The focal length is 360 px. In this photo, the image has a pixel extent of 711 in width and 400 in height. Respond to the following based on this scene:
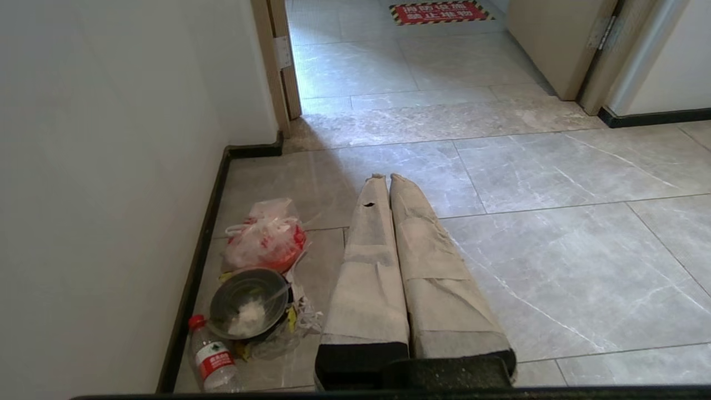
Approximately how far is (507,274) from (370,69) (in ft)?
4.069

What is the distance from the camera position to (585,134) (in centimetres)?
129.3

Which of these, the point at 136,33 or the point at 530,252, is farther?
the point at 530,252

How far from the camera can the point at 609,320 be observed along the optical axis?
2.587 ft

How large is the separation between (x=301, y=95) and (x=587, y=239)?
3.965ft

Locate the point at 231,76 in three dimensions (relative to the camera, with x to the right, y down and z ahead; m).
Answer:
(-0.371, -0.386, 1.078)

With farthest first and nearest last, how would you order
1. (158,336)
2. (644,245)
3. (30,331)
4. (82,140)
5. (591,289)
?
(644,245)
(591,289)
(158,336)
(82,140)
(30,331)

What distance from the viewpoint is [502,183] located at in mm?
1122

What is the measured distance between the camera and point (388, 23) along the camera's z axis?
2.231 m

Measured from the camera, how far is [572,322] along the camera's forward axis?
2.585 feet

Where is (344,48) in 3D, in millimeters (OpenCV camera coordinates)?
(-60, -851, 1949)

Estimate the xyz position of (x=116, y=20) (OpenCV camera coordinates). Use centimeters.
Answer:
(-43.7, -33.9, 65.7)

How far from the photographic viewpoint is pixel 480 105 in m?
1.464

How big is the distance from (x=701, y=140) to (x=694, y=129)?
0.074 metres

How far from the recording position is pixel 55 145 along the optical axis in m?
0.491

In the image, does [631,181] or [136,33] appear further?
[631,181]

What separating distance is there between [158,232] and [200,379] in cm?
31.3

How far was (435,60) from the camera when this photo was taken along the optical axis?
1.796 m

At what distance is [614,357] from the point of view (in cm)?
73.2

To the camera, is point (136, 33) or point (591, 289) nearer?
point (136, 33)

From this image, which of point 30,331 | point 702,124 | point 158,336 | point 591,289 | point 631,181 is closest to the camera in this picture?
point 30,331

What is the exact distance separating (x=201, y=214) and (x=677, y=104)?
5.408 ft

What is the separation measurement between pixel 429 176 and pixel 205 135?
0.693 m
